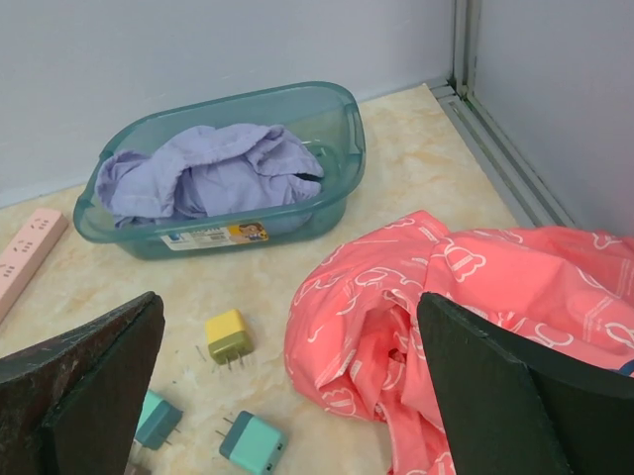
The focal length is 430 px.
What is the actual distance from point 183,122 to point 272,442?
0.471m

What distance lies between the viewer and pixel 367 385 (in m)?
0.337

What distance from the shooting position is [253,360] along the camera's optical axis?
43.8 cm

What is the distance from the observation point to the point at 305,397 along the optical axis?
1.323 ft

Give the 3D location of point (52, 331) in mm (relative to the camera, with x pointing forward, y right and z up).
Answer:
(518, -328, -116)

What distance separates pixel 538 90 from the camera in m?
0.521

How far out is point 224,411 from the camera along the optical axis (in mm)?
411

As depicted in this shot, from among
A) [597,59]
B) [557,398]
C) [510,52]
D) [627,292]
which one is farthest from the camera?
[510,52]

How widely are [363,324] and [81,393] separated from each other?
0.792 ft

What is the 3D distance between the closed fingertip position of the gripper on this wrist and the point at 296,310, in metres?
0.234

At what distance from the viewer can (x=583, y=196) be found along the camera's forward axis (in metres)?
0.486

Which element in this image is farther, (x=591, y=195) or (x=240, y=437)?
(x=591, y=195)

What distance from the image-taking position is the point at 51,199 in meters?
0.706

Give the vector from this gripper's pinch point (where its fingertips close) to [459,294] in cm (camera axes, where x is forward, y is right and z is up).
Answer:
(18.7, 11.9, -2.3)

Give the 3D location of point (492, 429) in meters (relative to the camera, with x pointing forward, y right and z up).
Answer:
(0.093, 0.038, -0.042)

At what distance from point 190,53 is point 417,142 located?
350 mm

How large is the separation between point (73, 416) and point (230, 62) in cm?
63.1

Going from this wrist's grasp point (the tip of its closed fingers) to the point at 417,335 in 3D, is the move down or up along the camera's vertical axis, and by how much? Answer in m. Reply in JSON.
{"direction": "down", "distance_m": 0.046}

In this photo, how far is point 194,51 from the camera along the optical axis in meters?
0.616

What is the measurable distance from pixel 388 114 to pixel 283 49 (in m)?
0.184

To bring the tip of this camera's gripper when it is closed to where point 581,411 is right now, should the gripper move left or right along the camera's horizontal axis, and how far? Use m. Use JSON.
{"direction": "right", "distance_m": 0.048}

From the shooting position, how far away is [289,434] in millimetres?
384

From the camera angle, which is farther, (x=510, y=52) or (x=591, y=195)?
(x=510, y=52)

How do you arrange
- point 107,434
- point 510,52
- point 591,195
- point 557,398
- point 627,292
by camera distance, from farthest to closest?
point 510,52
point 591,195
point 627,292
point 107,434
point 557,398

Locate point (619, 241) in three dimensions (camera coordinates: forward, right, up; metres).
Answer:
(0.382, 0.267, -0.004)

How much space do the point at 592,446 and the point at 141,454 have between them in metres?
0.433

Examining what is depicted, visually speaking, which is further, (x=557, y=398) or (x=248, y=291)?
(x=248, y=291)
